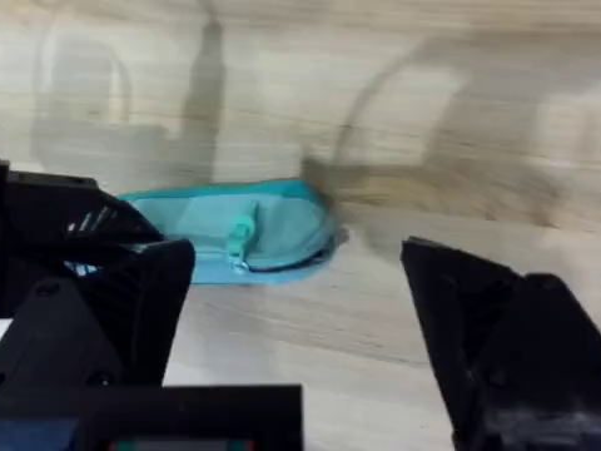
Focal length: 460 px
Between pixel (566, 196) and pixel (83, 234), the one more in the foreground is pixel (83, 234).
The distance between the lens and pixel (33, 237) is 27 centimeters.
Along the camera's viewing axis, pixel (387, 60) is 35 centimeters out.
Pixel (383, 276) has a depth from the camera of 39 centimeters.
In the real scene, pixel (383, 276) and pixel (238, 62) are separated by 22 centimeters, point to point.
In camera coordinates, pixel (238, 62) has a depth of 38 centimeters.
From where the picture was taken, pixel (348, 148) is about 37 centimeters away.
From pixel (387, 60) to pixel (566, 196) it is 17 centimeters.
